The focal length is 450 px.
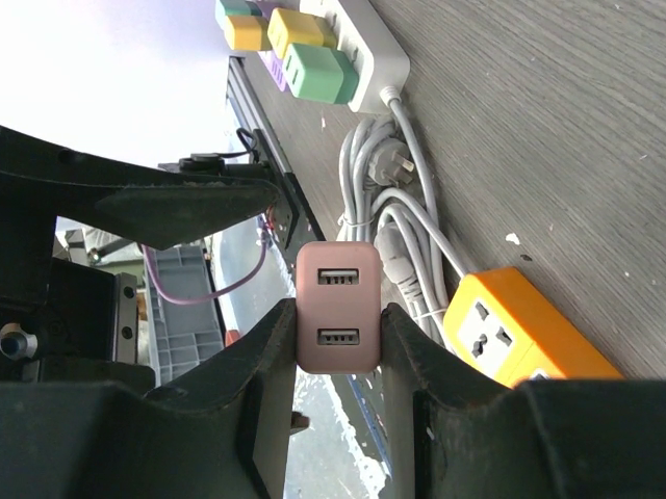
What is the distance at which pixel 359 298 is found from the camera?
133 mm

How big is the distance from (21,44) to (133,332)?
0.694 meters

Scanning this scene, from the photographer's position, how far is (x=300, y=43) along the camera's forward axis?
34.4 cm

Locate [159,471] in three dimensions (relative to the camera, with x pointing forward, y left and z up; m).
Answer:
(0.044, 0.017, -0.022)

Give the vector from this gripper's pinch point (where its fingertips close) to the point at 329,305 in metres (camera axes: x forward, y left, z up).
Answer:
(-0.016, 0.003, 0.004)

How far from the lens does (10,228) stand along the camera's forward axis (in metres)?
0.170

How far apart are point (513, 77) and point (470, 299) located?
12.4 centimetres

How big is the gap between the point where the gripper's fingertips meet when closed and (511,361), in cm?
12.0

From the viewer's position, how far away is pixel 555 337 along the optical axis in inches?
8.36

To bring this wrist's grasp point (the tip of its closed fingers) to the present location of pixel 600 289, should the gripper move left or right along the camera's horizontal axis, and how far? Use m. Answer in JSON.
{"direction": "right", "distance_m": 0.125}

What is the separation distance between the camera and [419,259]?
30.0 cm

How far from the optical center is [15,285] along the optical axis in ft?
0.541

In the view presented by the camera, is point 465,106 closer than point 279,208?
Yes

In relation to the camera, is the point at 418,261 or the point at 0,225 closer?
the point at 0,225

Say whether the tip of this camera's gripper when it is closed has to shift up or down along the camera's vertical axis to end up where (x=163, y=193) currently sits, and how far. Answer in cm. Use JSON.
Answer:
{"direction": "up", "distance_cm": 4.2}

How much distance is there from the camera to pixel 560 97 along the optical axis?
0.712ft

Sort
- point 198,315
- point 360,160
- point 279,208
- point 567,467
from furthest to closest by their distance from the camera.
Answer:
point 198,315 → point 279,208 → point 360,160 → point 567,467

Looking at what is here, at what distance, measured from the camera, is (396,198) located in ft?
1.155

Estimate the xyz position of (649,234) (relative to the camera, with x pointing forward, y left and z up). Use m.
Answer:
(0.184, -0.134, 0.006)

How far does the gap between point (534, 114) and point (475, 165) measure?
5.1 centimetres

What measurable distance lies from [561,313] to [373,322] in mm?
144

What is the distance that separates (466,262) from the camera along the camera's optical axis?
0.955 ft

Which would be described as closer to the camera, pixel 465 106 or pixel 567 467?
pixel 567 467

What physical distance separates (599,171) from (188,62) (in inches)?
29.76

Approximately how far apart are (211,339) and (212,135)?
1.872ft

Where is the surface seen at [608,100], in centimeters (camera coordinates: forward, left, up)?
(19.5, -12.3, 6.7)

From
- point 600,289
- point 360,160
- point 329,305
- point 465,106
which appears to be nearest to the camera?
point 329,305
